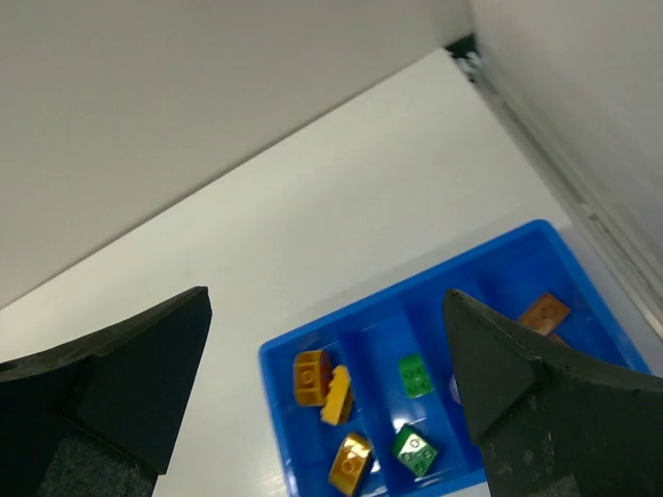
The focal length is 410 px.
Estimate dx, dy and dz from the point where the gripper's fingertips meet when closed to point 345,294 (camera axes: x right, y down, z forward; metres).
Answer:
(0.012, 0.047, 0.400)

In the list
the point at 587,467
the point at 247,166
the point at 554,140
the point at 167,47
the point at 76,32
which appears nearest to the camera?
the point at 587,467

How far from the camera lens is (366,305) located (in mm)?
443

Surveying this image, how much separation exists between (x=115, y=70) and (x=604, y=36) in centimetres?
52.2

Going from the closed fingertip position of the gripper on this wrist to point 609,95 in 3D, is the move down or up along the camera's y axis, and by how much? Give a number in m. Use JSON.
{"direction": "up", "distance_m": 0.157}

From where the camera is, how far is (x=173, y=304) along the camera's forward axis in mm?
123

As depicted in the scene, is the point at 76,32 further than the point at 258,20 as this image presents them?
No

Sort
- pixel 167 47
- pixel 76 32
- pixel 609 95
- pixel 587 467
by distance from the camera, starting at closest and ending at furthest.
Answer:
pixel 587 467, pixel 609 95, pixel 76 32, pixel 167 47

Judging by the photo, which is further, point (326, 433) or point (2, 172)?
point (2, 172)

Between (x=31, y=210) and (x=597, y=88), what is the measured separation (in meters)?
0.776

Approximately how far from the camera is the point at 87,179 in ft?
2.026

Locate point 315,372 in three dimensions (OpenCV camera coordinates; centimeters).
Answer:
(-3.0, 15.1, 48.5)

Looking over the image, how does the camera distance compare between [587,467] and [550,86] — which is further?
[550,86]

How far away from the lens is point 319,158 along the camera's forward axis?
2.121ft

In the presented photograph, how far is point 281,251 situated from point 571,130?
0.412m

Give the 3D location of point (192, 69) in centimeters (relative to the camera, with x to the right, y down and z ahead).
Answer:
(-19.4, -22.9, 52.6)

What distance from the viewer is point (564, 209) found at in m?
0.484

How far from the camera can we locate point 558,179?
528 millimetres

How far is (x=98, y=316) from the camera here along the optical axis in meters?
0.704

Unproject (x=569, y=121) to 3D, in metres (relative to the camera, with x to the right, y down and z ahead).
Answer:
(0.266, -0.144, 0.469)

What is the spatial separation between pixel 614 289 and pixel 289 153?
1.612ft

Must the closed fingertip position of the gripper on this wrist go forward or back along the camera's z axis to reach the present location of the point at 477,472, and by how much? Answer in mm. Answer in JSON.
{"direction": "forward", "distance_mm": 206}

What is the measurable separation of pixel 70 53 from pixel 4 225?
343 mm

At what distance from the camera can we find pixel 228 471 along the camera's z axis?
0.522 metres

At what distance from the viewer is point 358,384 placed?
458 mm

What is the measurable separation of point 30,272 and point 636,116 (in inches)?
37.25

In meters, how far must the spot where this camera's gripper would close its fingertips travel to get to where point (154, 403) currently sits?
0.065
